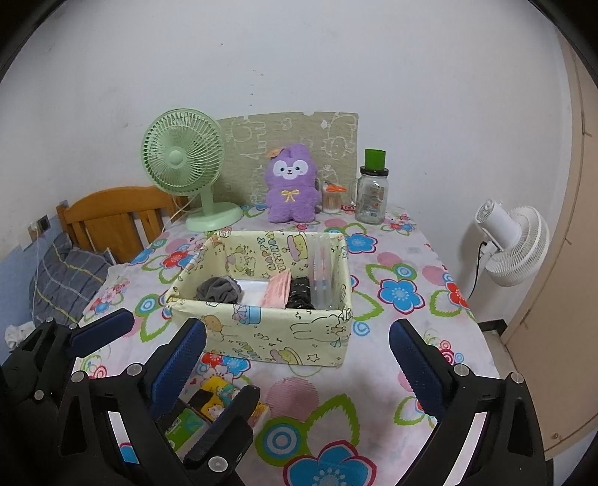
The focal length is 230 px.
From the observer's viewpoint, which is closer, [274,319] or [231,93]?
[274,319]

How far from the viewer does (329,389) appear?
22.3 centimetres

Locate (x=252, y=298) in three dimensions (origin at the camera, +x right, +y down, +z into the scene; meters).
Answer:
(-0.062, 0.058, 0.311)

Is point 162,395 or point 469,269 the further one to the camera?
point 469,269

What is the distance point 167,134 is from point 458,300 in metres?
0.663

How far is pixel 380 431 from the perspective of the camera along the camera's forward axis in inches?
6.83

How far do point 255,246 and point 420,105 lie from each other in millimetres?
615

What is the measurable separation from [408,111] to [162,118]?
2.102 ft

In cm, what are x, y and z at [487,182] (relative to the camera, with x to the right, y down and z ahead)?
(66.8, -25.9, 57.2)

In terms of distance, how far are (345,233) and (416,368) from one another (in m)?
0.462

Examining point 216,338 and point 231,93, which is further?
point 231,93

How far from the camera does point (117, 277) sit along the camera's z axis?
0.406 metres

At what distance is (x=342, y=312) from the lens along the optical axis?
19.5 cm

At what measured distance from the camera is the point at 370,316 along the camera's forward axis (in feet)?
1.025

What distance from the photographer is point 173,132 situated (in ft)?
1.300

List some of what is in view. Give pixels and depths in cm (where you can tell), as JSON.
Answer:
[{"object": "pink packet", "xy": [279, 290], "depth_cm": 30.2}, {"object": "pale yellow cartoon-print fabric box", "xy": [277, 337], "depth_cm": 21.7}, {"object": "wooden chair", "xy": [112, 217], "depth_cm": 74.2}, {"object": "white fan", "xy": [512, 241]}]

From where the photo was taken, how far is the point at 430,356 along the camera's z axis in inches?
2.88

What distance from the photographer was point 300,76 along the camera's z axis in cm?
49.3
